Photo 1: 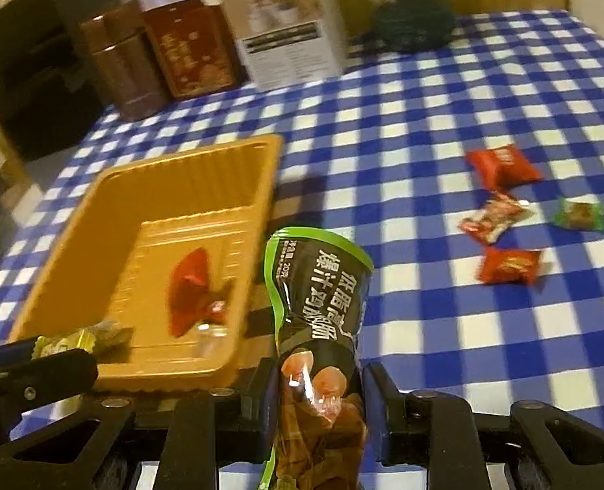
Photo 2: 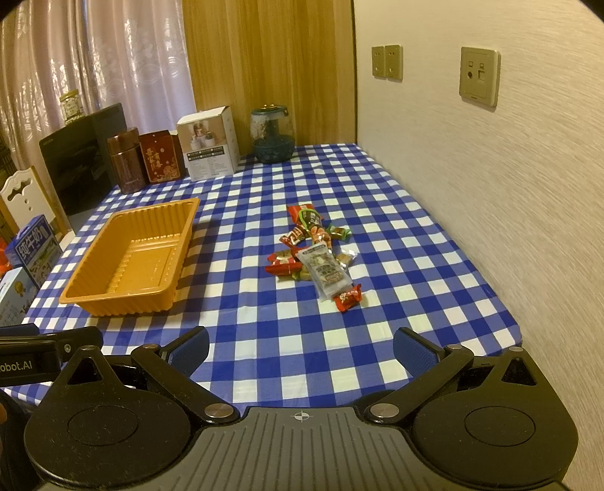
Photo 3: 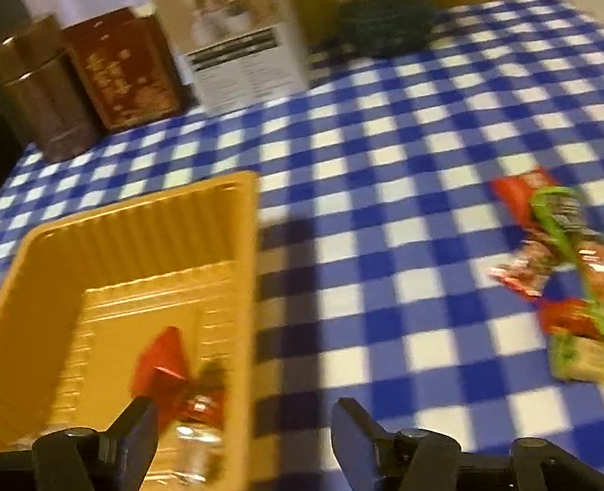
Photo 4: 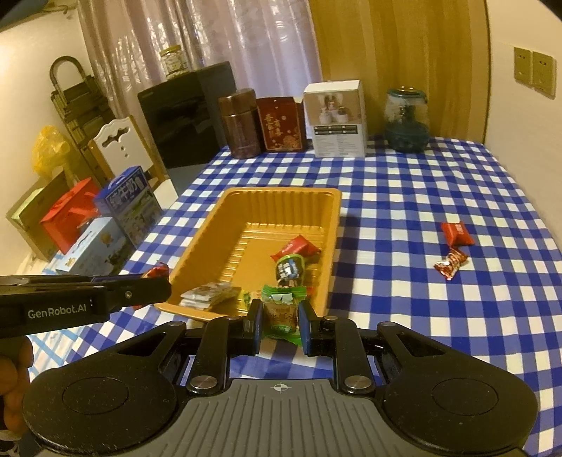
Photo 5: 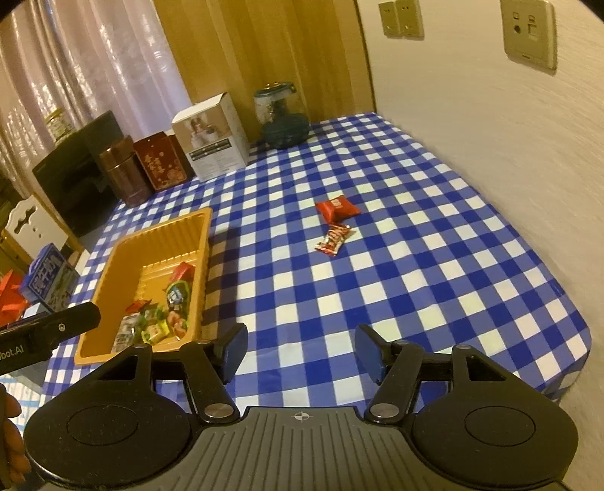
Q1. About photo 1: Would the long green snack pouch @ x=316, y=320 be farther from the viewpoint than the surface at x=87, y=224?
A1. no

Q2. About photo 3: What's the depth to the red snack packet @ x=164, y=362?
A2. around 12.2 in

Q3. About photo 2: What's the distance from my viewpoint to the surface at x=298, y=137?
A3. around 32.5 in

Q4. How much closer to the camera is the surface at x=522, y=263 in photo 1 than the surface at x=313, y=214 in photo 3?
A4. 5.0 in

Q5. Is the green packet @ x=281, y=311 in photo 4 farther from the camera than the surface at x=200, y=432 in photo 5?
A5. yes

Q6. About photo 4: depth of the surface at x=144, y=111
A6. around 33.9 in

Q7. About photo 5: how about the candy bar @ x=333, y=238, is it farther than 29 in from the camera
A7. no

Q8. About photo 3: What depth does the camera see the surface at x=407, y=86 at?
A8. around 22.2 in

